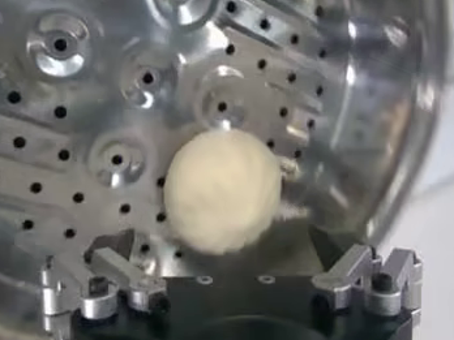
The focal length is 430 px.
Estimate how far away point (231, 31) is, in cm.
25.6
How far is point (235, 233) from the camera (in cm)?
24.9
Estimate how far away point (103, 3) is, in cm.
22.5
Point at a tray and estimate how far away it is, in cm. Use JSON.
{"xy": [47, 47], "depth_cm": 22.1}
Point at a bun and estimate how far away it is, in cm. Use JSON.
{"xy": [225, 190], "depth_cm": 23.9}
